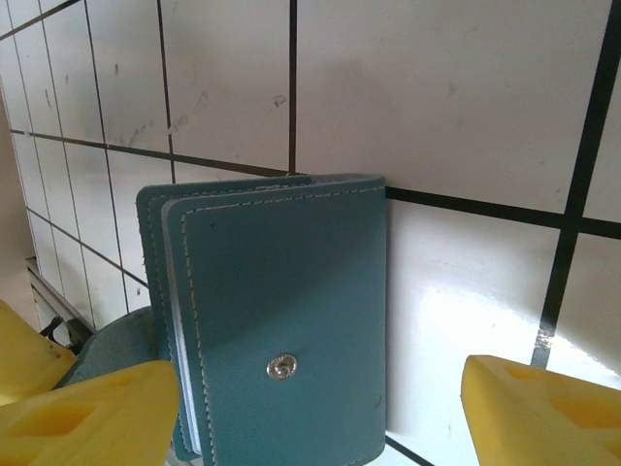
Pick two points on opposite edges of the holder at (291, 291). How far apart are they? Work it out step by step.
Real size ≈ 7.6 cm
Edges: (153, 320), (385, 320)
Size in the image = 385 - 153 = 232 px
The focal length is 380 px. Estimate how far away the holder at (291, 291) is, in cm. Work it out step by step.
Depth = focal length * real size / size in the image = 380 * 7.6 / 232 = 12.4 cm
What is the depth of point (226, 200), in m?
0.101
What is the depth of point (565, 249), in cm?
9.8
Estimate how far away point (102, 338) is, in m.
0.112
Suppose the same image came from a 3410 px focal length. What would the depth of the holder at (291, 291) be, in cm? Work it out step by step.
Depth = focal length * real size / size in the image = 3410 * 7.6 / 232 = 111.7 cm
